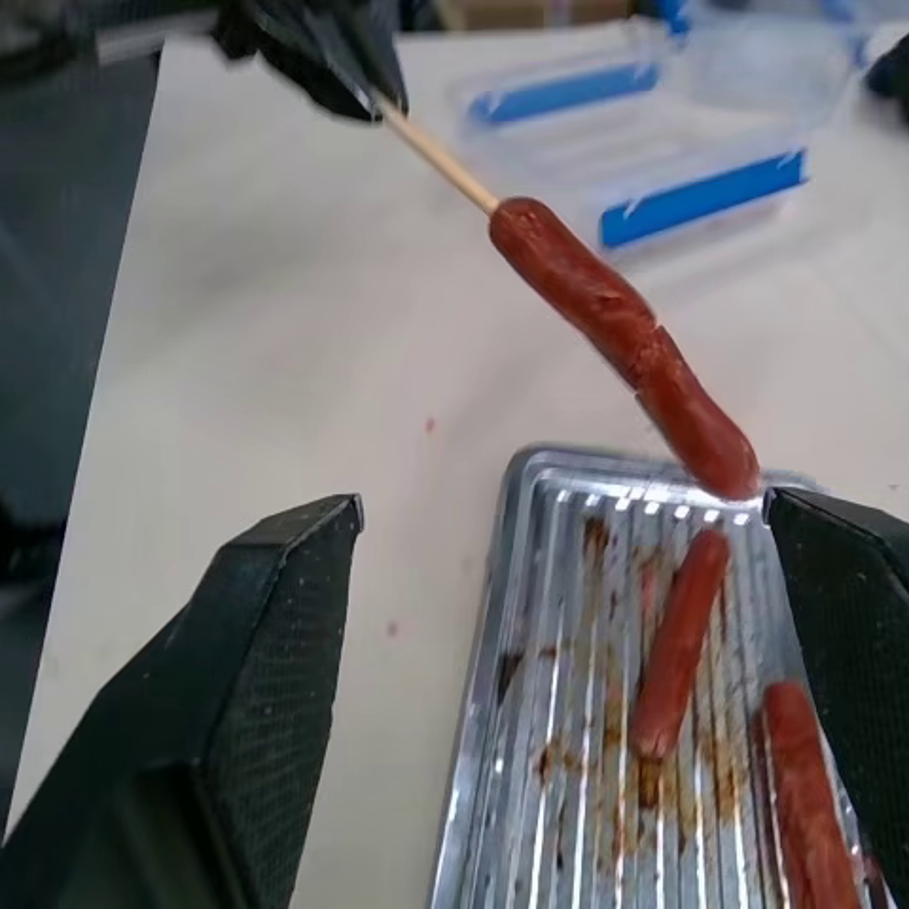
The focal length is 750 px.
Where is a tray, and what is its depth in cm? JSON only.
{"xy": [557, 822], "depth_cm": 23.0}
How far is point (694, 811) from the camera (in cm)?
23.5
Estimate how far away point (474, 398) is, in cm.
34.7
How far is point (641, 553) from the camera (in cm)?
29.5
